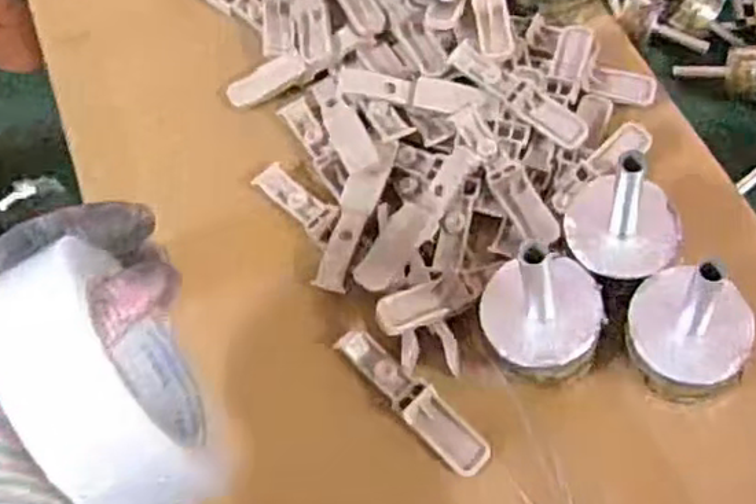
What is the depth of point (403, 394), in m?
0.431
